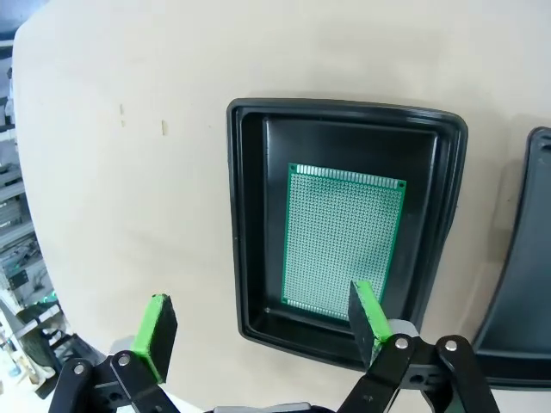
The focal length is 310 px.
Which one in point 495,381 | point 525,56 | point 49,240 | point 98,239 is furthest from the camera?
point 49,240

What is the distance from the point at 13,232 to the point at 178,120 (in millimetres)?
1936

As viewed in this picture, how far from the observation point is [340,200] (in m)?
0.21

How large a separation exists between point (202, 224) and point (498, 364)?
27.7 centimetres

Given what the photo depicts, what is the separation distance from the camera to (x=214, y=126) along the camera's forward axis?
22.5 cm

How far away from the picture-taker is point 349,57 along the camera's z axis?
0.17m

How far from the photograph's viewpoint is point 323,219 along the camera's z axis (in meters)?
0.22

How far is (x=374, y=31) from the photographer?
16.0 cm

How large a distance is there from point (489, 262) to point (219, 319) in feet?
0.81

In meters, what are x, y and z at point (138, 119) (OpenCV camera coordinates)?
(-0.125, -0.084, 0.253)

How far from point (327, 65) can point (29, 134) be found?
1.434ft

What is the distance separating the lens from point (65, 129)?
30.4 centimetres

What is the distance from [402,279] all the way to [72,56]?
1.288 feet

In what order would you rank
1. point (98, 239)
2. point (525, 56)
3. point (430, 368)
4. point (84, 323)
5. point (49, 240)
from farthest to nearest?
1. point (84, 323)
2. point (49, 240)
3. point (98, 239)
4. point (525, 56)
5. point (430, 368)

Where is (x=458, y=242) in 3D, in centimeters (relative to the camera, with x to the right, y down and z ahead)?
(12.0, 2.0, 18.2)

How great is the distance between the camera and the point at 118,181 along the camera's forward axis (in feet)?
0.95

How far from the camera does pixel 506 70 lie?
13.5 centimetres

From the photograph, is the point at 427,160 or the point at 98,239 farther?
the point at 98,239

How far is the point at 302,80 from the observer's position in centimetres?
18.8

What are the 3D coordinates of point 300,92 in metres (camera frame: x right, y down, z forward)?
(0.015, -0.078, 0.192)

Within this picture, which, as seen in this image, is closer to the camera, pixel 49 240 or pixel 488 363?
pixel 488 363

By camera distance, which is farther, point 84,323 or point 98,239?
point 84,323

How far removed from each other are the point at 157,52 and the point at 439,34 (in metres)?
0.21
